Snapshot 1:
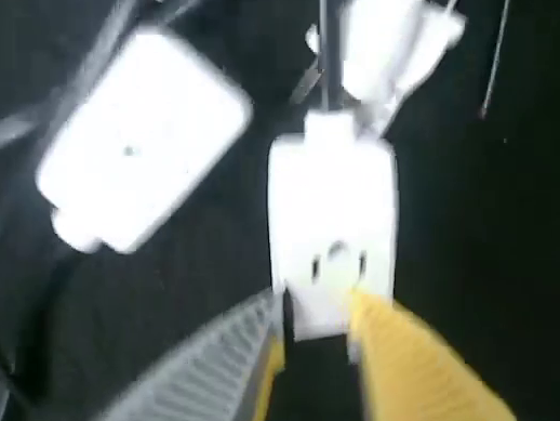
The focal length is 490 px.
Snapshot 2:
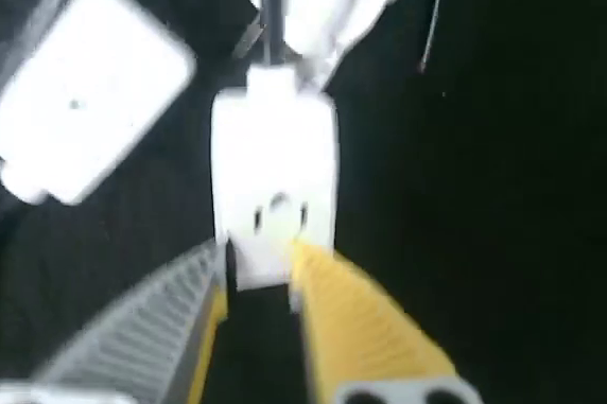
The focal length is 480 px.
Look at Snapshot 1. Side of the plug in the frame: left.
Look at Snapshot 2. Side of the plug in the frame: left.
